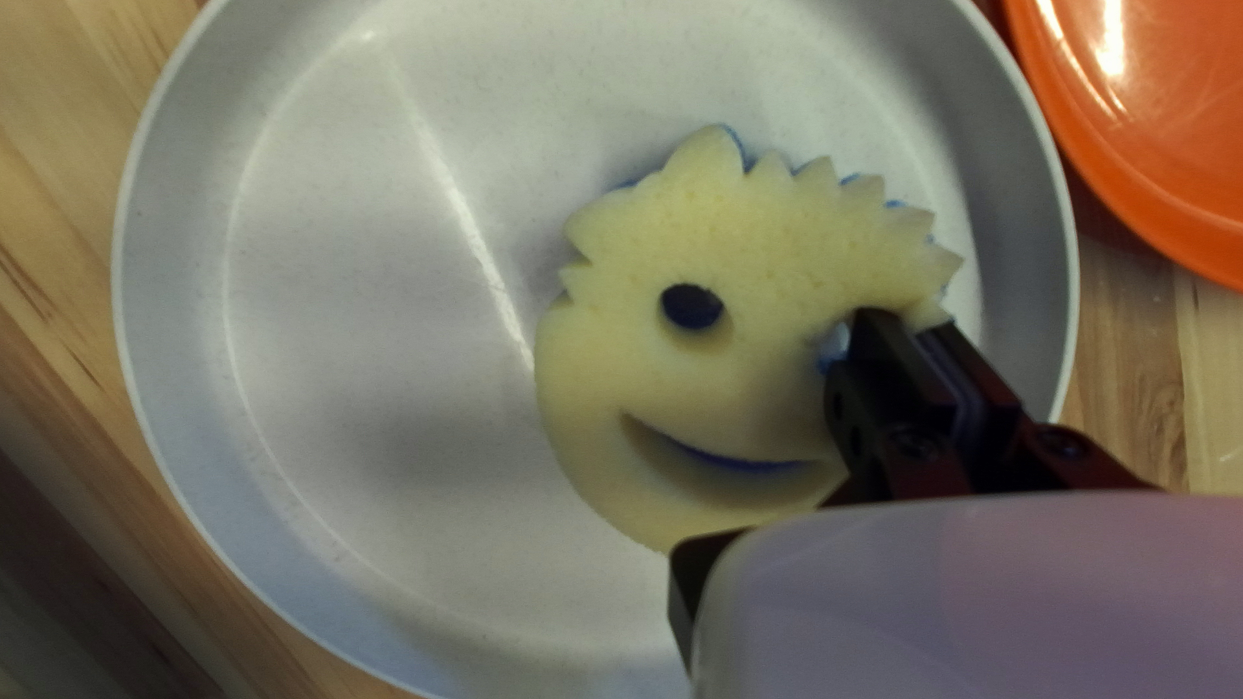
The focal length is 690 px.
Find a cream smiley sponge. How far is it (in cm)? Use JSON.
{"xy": [735, 253], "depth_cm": 14.5}
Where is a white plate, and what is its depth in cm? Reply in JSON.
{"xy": [382, 136], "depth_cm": 17.8}
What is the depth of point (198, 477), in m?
0.200
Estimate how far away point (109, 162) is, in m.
0.183
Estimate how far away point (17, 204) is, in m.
0.187
